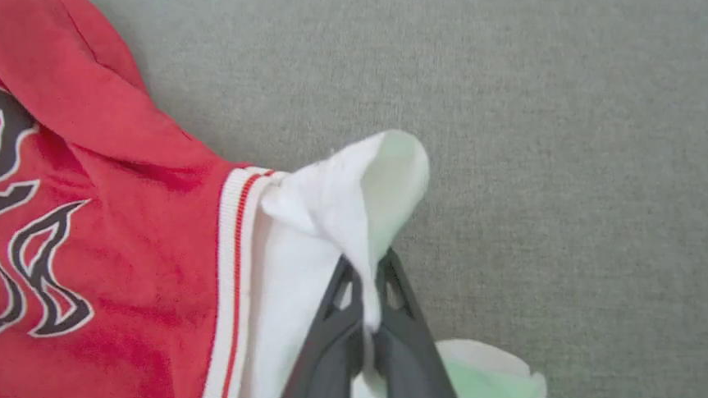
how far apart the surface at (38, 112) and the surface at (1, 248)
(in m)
0.066

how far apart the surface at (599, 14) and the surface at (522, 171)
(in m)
0.124

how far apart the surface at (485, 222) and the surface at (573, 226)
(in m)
0.035

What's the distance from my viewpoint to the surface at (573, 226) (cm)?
16.2

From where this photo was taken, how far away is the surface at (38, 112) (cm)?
19.6

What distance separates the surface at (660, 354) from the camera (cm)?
13.8

